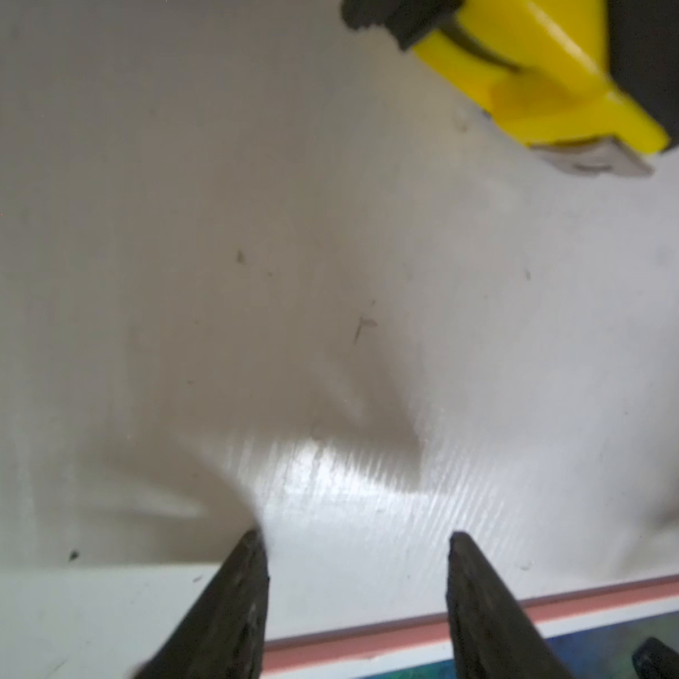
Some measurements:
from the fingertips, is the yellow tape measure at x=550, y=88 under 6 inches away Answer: Yes.
